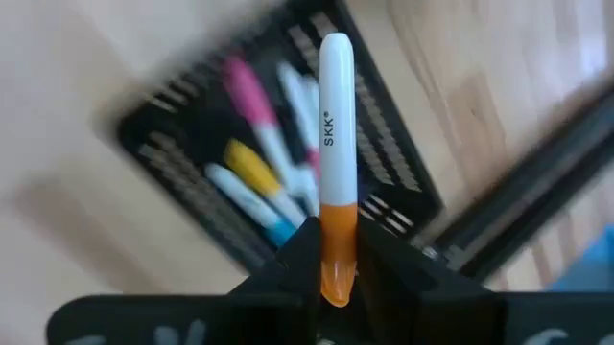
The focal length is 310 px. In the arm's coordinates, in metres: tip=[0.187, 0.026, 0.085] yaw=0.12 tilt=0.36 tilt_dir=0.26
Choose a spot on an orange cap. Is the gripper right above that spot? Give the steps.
Orange cap: pixel (339, 235)
Where the gripper would land: (274, 161)
Offset right in the image ≈ -0.006 m (as if seen from straight overhead; perspective puts the point's pixel right of the landing spot)
Offset up in the image ≈ 0.004 m
Image right, in the arm's axes = (cos(yaw), sin(yaw)) = (cos(0.12), sin(0.12)) = (0.993, 0.120)
Image up, in the arm's axes = (-sin(yaw), cos(yaw)) = (-0.120, 0.993)
Move = offset right × image right + offset up × image up = -0.006 × (0.993, 0.120) + 0.004 × (-0.120, 0.993) = (-0.006, 0.003) m
Goal = tip + move = (0.187, 0.026) + (-0.006, 0.003) = (0.181, 0.029) m
Length of the move = √((-0.006)² + 0.003²) = 0.007 m
Lined up (within 0.02 m)? 0.007 < 0.02, so yes
